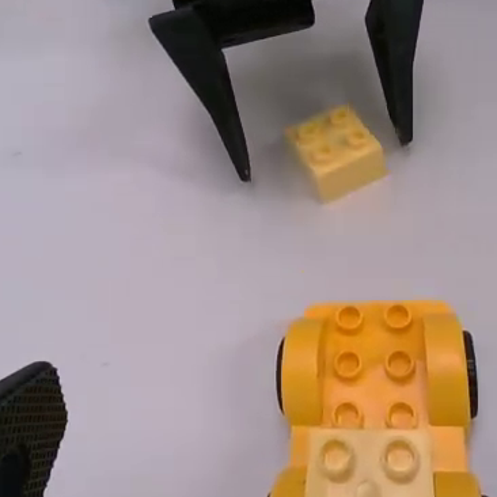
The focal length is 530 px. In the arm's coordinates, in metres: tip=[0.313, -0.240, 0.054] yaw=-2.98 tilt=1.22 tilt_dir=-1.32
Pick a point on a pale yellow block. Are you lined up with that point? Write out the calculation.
Pale yellow block: at (367, 473)
Going straight down, the gripper lands at: (367, 472)
Offset right in the picture ~ 0.000 m
Offset up in the picture ~ 0.000 m
Picture right, in the arm's axes = (cos(yaw), sin(yaw)) = (cos(-2.98), sin(-2.98)) = (-0.987, -0.161)
Picture up, in the arm's axes = (-sin(yaw), cos(yaw)) = (0.161, -0.987)
Move = offset right * picture right + offset up * picture up = 0.000 * (-0.987, -0.161) + 0.000 * (0.161, -0.987) = (0.000, 0.000) m
New position = tip + move = (0.313, -0.240) + (0.000, 0.000) = (0.313, -0.240) m
Length of the move = sqrt(0.000**2 + 0.000**2) = 0.000 m
Lined up (within 0.02 m)? 0.000 < 0.02, so yes
